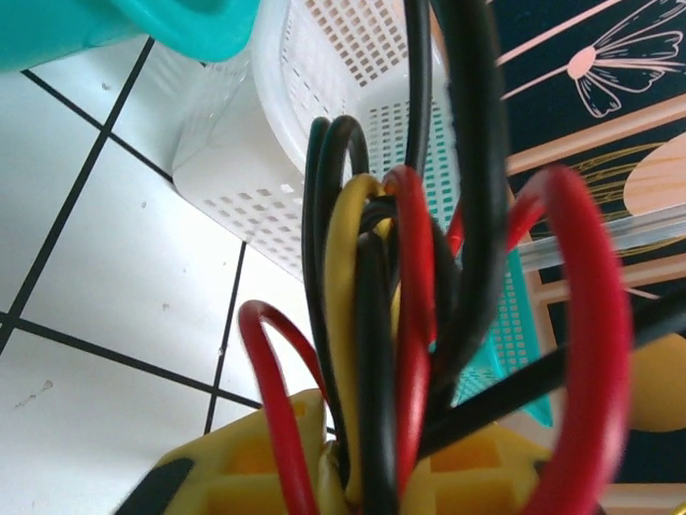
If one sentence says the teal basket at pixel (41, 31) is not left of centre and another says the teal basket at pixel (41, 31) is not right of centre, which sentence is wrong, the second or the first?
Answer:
the first
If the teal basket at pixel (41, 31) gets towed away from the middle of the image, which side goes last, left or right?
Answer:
right
